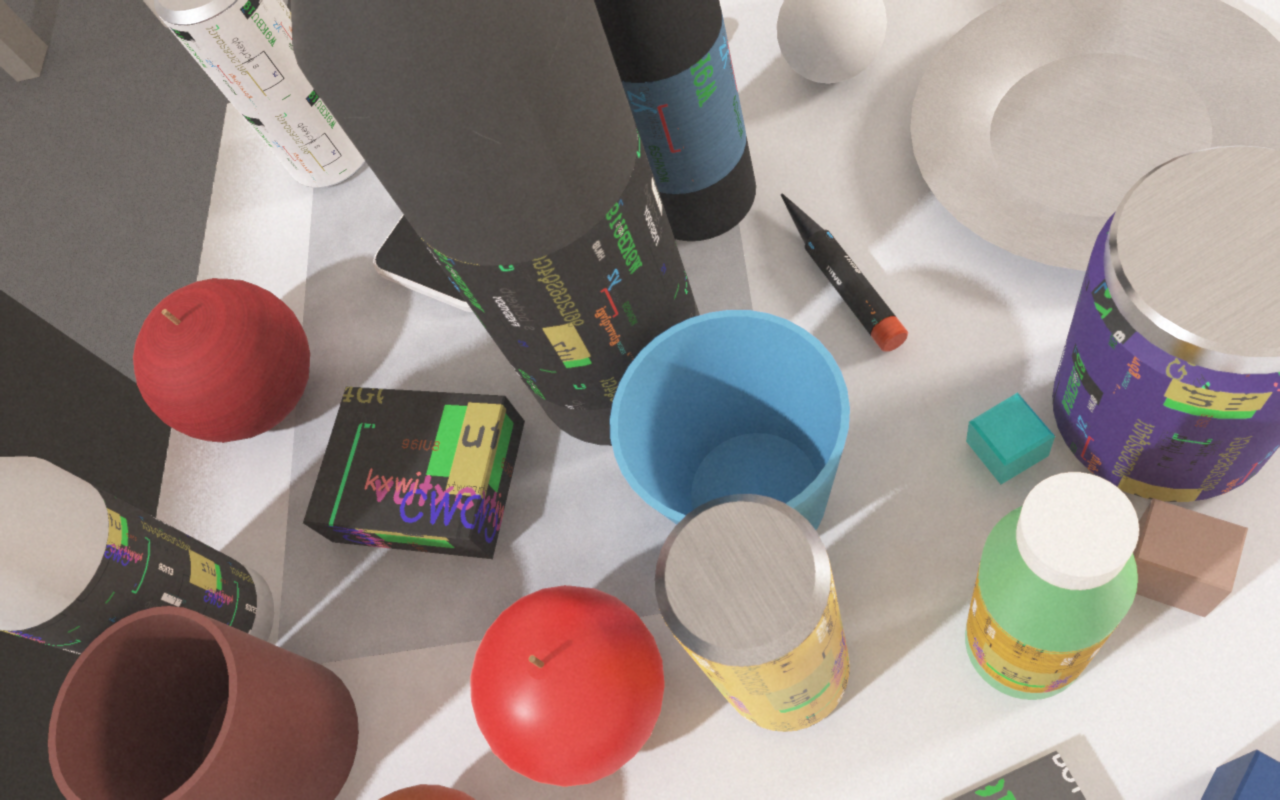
Which is farther out, the cup at pixel (731, 415) or the bottle at pixel (1052, 585)?
Answer:
the cup
In the real world, how wide is the cube at pixel (1009, 438)? [cm] Round it. Don't use digits.
Answer:
three centimetres
distance camera the cube at pixel (1009, 438)
[cm] Round it. Don't use digits.
Answer:
forty-two centimetres
